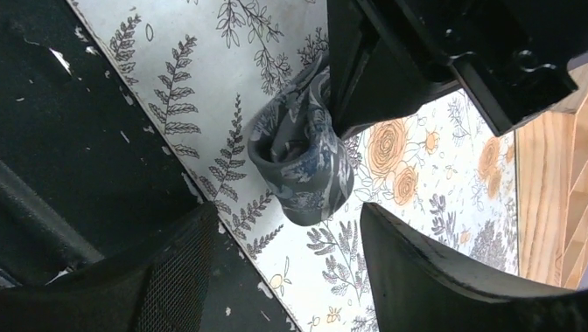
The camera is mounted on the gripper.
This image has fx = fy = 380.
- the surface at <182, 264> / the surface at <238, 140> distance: 7cm
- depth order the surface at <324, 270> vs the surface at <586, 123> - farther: the surface at <586, 123>
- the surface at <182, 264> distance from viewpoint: 10cm
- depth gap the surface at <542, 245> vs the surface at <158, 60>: 33cm
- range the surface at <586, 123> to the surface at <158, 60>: 50cm
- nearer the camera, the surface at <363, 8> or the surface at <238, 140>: the surface at <363, 8>
